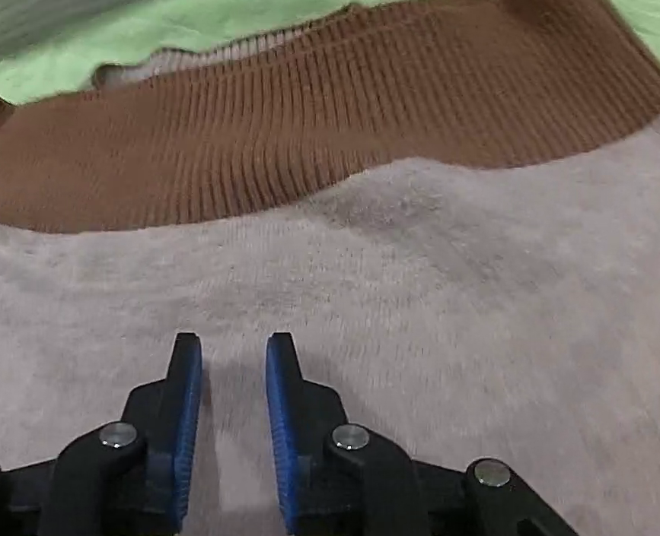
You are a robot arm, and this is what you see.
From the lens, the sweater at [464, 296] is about 141 mm away.
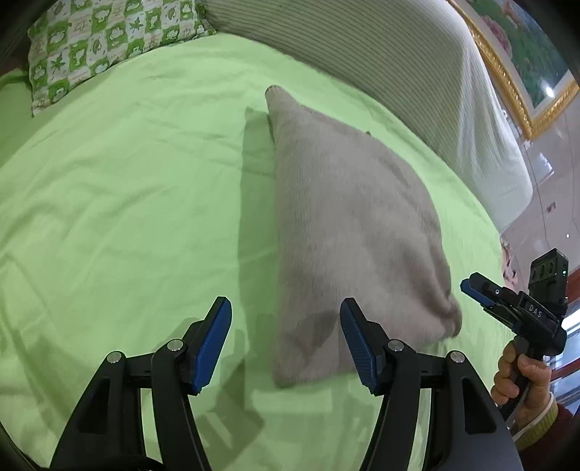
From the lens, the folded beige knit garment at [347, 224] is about 169 mm away.
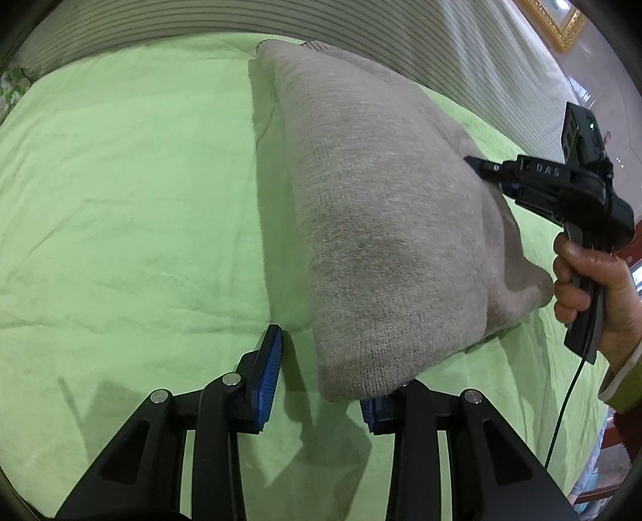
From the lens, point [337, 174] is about 113 mm away.
